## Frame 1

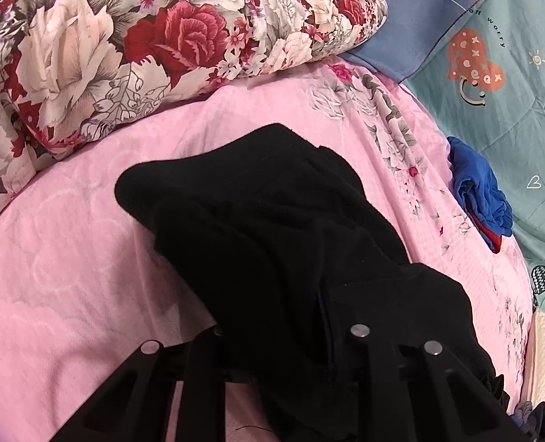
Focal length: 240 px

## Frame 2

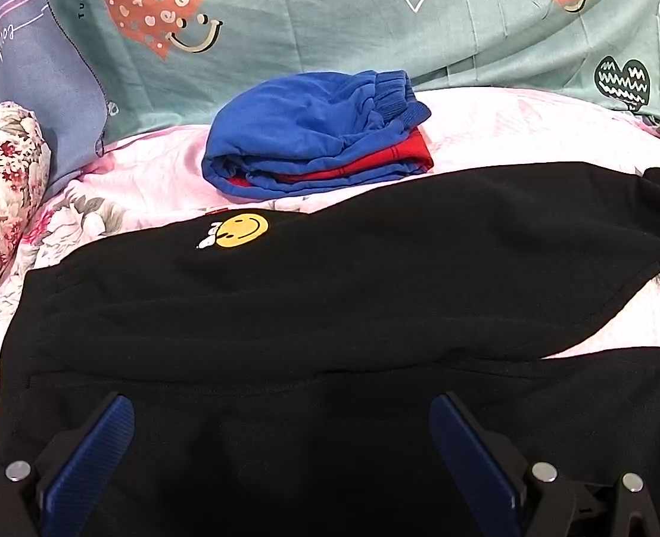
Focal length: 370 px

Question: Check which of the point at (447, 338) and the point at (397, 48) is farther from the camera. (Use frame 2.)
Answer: The point at (397, 48)

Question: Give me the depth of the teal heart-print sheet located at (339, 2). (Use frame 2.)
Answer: 0.376 m

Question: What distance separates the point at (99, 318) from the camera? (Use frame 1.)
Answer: 0.086 m

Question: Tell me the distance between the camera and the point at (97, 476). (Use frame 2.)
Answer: 0.071 m

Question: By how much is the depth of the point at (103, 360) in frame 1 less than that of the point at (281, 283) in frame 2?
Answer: 0.147 m

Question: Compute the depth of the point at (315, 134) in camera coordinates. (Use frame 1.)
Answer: 0.231 m

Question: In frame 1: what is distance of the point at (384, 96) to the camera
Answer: 0.319 m

